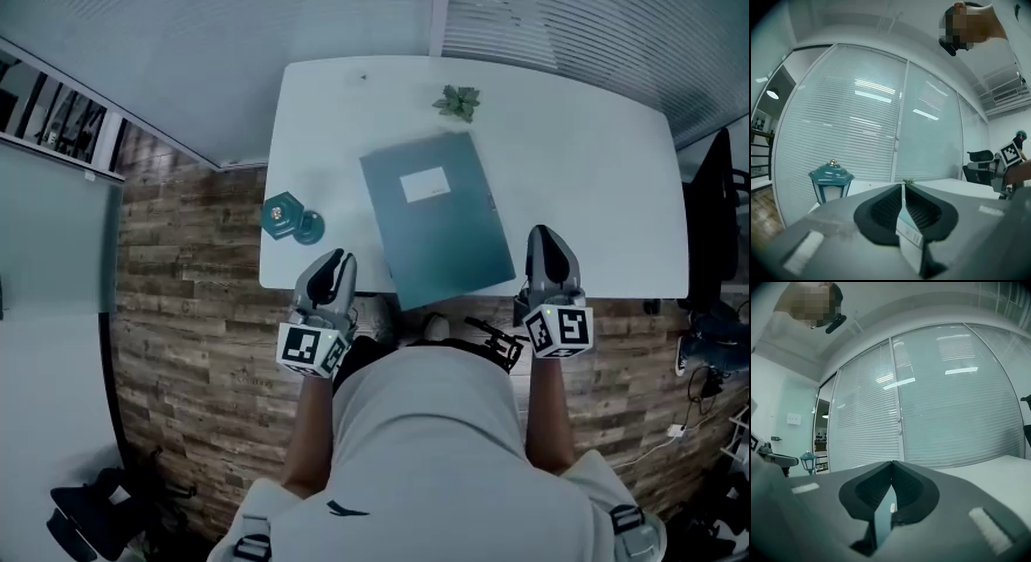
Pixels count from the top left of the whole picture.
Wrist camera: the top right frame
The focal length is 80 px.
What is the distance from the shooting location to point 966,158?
94.1cm

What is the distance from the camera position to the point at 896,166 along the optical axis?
2.201ft

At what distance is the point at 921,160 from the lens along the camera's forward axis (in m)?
0.745

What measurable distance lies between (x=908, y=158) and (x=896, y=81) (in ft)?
2.712

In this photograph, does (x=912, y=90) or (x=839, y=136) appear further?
(x=912, y=90)

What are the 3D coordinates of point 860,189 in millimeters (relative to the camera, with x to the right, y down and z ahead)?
(-178, 276, 411)

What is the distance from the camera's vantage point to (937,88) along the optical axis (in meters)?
0.962

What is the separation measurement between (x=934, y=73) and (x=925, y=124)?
97.1 centimetres

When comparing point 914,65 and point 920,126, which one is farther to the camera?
point 914,65

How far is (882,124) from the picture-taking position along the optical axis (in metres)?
0.686

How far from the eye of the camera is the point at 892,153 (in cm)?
67.4

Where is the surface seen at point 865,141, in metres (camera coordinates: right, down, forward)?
(-0.196, 0.014, 0.630)

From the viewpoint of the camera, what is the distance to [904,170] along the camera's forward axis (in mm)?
686

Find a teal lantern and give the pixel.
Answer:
[831, 180]

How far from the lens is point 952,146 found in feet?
2.906

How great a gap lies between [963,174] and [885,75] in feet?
5.445

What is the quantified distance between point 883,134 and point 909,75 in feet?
2.673
